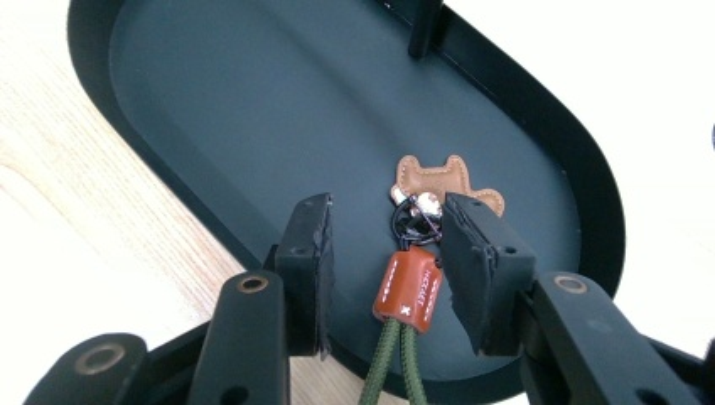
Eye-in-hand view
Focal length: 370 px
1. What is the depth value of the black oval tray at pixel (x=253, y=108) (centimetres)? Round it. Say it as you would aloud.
Twenty centimetres.
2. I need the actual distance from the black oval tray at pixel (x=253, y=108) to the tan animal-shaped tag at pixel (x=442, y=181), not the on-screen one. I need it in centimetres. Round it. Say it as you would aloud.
Eleven centimetres.
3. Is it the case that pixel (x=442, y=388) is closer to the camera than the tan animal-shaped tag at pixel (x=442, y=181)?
Yes.
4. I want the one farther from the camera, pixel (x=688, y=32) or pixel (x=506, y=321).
Pixel (x=688, y=32).
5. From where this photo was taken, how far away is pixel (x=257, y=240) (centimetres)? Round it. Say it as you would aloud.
Nineteen centimetres.
